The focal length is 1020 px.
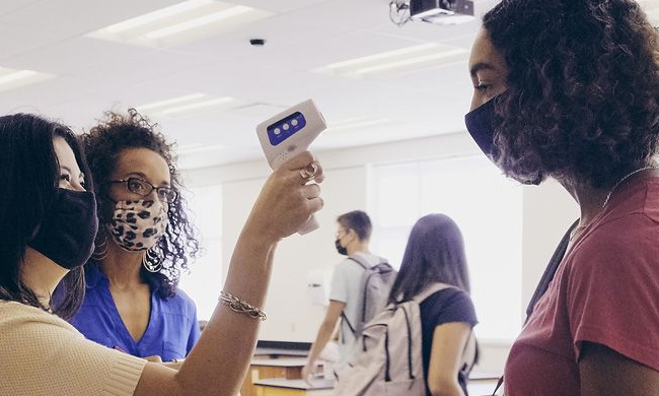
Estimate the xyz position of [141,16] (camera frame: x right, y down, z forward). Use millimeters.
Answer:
(-1094, -1053, 5966)

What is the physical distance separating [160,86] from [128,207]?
571 centimetres

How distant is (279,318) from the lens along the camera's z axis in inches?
459

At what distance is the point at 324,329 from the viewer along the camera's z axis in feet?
21.5

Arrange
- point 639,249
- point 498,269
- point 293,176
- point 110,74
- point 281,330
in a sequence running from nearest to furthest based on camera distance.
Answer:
point 639,249
point 293,176
point 110,74
point 498,269
point 281,330

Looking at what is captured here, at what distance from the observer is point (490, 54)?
50.6 inches

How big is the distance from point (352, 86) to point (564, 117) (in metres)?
6.49

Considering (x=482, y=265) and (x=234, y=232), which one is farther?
(x=234, y=232)

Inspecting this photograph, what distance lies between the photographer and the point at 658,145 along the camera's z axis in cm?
122

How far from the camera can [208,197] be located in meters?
13.2

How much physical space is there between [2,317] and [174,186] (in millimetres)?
983

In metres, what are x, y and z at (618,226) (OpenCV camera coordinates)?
(0.31, 0.03, 1.09)

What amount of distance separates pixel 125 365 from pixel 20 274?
0.25 m

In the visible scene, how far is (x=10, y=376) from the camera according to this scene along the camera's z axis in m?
1.27

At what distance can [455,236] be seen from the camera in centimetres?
313

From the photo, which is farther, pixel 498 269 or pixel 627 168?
pixel 498 269

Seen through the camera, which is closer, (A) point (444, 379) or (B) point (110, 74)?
(A) point (444, 379)

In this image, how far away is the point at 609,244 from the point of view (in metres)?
1.07

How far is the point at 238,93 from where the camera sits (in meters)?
7.89

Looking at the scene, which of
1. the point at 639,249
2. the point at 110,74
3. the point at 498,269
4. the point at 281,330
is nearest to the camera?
the point at 639,249

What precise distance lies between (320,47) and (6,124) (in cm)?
505

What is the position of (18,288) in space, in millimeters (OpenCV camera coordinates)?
(-427, 125, 1408)

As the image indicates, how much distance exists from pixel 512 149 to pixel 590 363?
1.01ft
